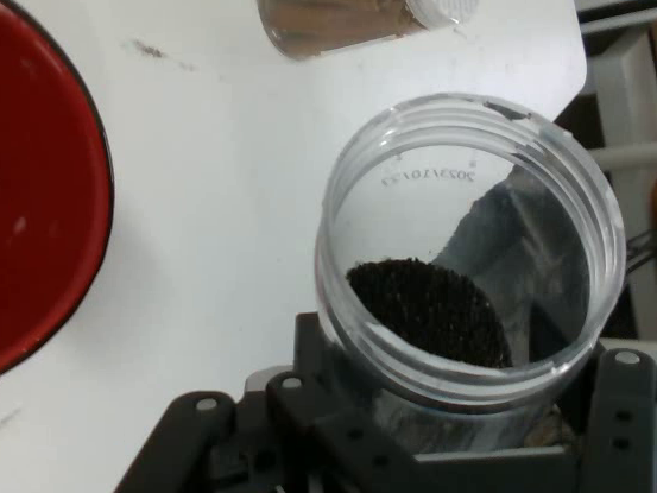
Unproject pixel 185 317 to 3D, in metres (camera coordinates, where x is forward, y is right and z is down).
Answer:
(0.401, -0.080, 0.040)

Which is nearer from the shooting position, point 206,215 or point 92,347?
point 92,347

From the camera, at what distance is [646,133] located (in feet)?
4.155

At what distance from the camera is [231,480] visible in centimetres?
13.0

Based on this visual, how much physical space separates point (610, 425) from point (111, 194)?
0.230 metres

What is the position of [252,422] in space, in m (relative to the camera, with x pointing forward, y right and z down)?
(0.138, -0.015, 0.034)

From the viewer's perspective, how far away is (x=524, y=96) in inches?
28.45

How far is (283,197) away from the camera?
45.9cm

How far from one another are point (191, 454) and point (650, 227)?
4.408 feet

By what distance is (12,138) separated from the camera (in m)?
0.296

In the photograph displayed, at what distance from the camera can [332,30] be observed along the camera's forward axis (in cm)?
42.7

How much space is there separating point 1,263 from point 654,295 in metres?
1.293

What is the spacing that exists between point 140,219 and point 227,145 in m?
0.075

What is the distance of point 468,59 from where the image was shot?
640mm

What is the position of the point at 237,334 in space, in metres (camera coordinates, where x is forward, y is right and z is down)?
(0.430, -0.055, 0.053)

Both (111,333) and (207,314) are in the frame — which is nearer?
(111,333)

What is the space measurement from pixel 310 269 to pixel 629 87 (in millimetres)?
919

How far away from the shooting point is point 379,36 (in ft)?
1.370

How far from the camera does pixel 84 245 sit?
29.1 cm

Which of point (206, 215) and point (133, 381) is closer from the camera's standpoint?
point (133, 381)

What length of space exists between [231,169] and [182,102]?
0.049 meters

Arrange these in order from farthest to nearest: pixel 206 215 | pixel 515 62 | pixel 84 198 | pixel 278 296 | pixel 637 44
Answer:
pixel 637 44
pixel 515 62
pixel 278 296
pixel 206 215
pixel 84 198

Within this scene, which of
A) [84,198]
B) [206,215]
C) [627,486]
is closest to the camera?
[627,486]
